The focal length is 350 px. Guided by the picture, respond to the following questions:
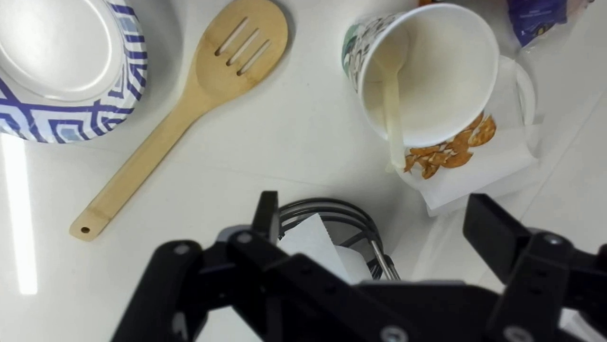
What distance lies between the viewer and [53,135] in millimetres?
270

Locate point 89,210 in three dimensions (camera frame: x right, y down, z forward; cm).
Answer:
(-21.1, 3.6, 34.0)

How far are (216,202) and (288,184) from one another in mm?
77

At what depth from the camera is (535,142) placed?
364 millimetres

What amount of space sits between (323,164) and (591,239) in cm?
41.0

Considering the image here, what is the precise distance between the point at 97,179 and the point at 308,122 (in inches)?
8.13

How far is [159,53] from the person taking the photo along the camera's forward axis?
28.4 cm

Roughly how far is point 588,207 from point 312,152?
379mm

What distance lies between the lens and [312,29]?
11.51 inches

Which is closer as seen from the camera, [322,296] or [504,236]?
[322,296]

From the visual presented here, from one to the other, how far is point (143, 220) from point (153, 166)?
0.069 meters

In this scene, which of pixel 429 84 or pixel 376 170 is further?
pixel 376 170

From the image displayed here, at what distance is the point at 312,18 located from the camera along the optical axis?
288mm

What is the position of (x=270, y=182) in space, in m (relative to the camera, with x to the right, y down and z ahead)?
(-0.037, 0.010, 0.359)

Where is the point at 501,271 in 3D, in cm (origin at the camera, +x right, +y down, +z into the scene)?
(7.1, 3.6, 12.6)

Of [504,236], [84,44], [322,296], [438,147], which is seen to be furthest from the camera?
[438,147]

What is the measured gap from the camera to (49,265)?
0.371m

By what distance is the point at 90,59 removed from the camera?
0.276m

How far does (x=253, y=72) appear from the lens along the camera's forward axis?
29.6 cm

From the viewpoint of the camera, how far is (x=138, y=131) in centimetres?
31.3

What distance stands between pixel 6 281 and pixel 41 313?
57 millimetres

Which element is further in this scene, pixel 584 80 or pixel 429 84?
pixel 584 80

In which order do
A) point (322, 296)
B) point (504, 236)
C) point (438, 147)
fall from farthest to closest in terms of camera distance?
point (438, 147) → point (504, 236) → point (322, 296)
